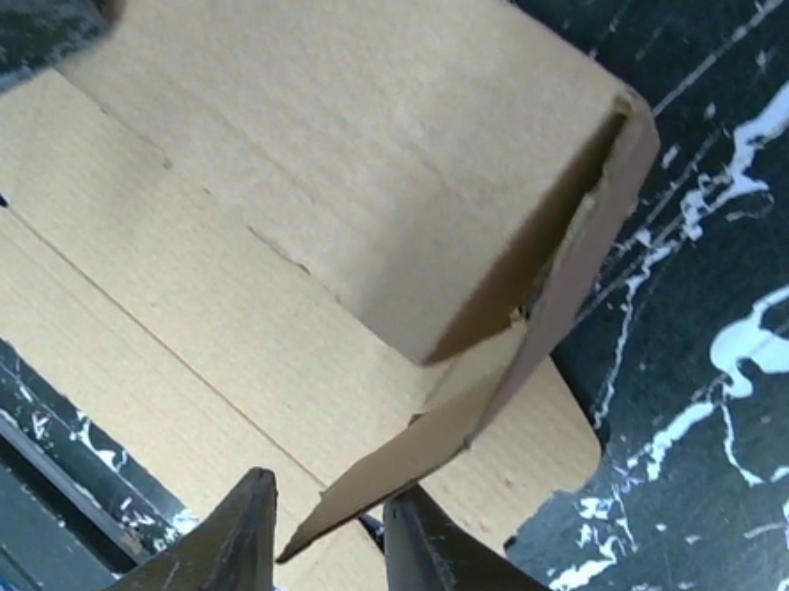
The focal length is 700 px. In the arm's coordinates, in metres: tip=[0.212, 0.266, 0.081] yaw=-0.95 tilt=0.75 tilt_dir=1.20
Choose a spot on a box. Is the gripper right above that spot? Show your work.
Box: at (298, 178)
Going straight down, the gripper lands at: (434, 412)
Error right in the picture ~ 0.006 m (measured parallel to the ground, though from here the point appears left of the landing spot)
Error up in the picture ~ 0.062 m
Picture right, in the arm's axes = (cos(yaw), sin(yaw)) = (cos(-0.95), sin(-0.95)) = (0.582, -0.813)
Picture up, in the arm's axes = (-sin(yaw), cos(yaw)) = (0.813, 0.582)
Move = error right * picture right + error up * picture up = 0.006 * (0.582, -0.813) + 0.062 * (0.813, 0.582) = (0.054, 0.031) m
Goal = tip + move = (0.212, 0.266) + (0.054, 0.031) = (0.266, 0.297) m
Distance to move = sqrt(0.054**2 + 0.031**2) = 0.062 m
Lined up (within 0.02 m)? 0.062 >= 0.02, so no
